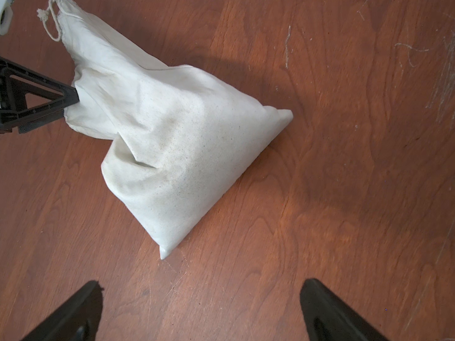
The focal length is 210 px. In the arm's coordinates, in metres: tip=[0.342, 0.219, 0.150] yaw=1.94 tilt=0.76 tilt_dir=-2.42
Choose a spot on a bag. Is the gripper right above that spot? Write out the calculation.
Bag: at (188, 130)
Spot straight below the gripper: (245, 256)
Gap right in the image ≈ -0.033 m
Gap up in the image ≈ 0.102 m
Image right, in the arm's axes = (cos(yaw), sin(yaw)) = (cos(1.94), sin(1.94)) = (-0.361, 0.933)
Image up, in the arm's axes = (-sin(yaw), cos(yaw)) = (-0.933, -0.361)
Move = gap right × image right + gap up × image up = -0.033 × (-0.361, 0.933) + 0.102 × (-0.933, -0.361) = (-0.083, -0.068) m
Target = tip + move = (0.342, 0.219) + (-0.083, -0.068) = (0.259, 0.151) m
Length of the move = √((-0.083)² + (-0.068)²) = 0.107 m
Lined up (within 0.02 m)? 0.107 ≥ 0.02, so no
